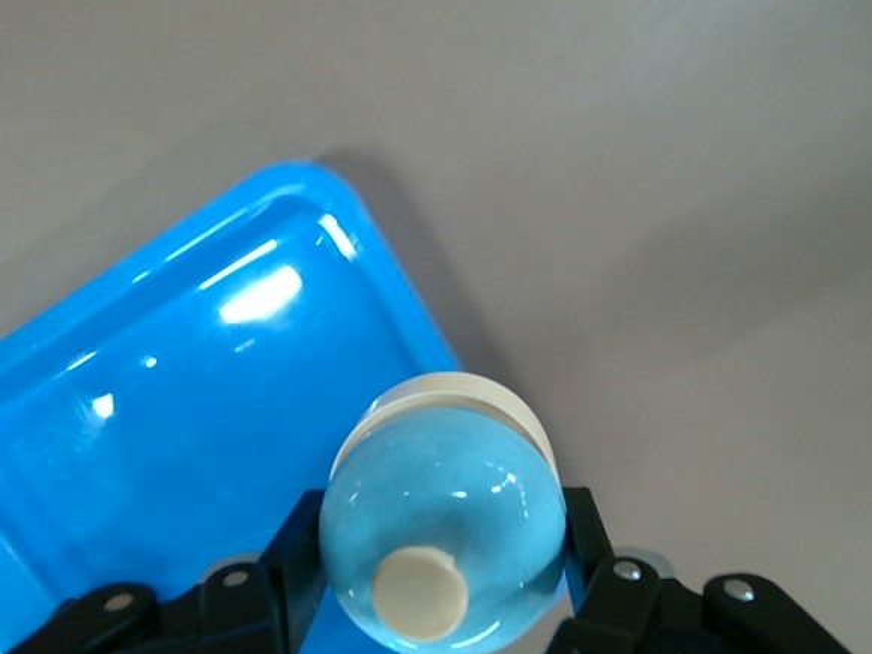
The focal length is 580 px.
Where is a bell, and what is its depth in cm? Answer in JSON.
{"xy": [444, 532], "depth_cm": 12.0}
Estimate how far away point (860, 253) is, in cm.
28.2
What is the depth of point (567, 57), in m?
0.277
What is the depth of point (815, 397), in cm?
29.7
